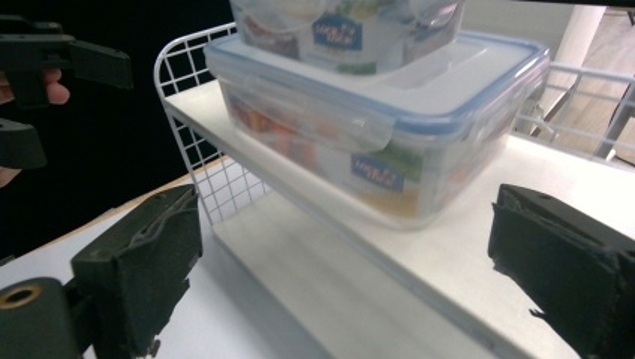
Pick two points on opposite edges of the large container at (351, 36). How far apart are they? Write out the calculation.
Physical size ≈ 12.1 cm
Opposite edges: (241, 37), (454, 37)
Size in the image = 454 − 241 = 213 px
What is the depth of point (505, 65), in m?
0.165
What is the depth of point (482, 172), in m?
0.200
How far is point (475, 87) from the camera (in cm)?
14.8
